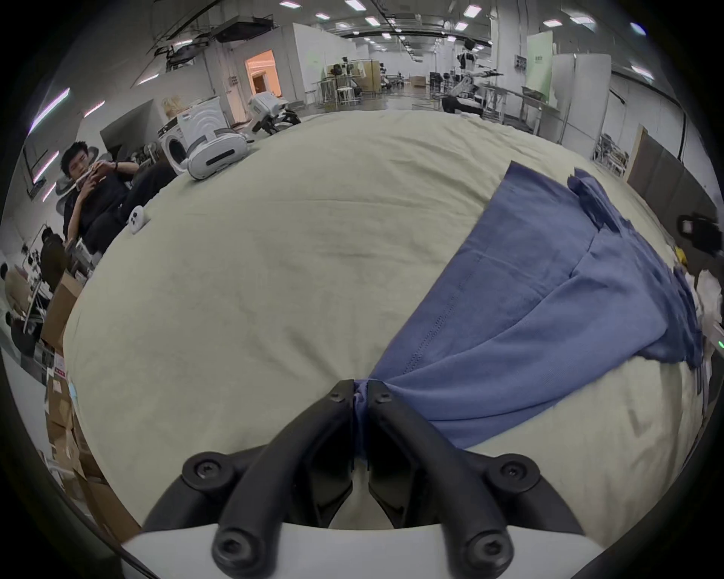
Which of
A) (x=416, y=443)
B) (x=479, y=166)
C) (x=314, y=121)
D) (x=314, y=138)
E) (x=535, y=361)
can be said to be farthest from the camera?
(x=314, y=121)

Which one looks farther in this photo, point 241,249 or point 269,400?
point 241,249

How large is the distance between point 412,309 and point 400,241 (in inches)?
2.78

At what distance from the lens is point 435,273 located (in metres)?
0.165

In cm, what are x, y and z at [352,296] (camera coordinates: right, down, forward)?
(-0.8, 0.4, 16.0)

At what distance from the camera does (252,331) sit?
14.9cm

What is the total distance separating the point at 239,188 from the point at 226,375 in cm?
31.8

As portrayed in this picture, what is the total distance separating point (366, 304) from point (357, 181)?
0.189 m

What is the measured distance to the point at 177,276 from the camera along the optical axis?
0.196m

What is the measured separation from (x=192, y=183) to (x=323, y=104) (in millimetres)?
5759

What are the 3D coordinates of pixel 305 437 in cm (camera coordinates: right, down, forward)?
(-2.0, 5.1, 6.1)

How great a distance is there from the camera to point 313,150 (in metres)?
0.365

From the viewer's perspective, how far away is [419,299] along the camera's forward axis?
6.03 inches

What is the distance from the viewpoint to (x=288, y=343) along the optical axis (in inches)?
5.58

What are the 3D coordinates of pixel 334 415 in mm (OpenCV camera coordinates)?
(-11, 50, 75)

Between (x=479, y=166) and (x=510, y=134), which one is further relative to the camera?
(x=510, y=134)

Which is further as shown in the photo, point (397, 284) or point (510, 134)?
point (510, 134)

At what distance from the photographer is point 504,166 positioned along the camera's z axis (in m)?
0.295

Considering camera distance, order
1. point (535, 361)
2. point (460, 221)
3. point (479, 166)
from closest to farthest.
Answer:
point (535, 361)
point (460, 221)
point (479, 166)

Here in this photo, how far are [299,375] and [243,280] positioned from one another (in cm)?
10.8

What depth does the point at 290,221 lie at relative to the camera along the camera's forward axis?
22.1 centimetres

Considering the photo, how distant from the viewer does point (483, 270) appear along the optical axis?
16.0 cm

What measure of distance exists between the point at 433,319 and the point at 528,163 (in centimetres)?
46.8
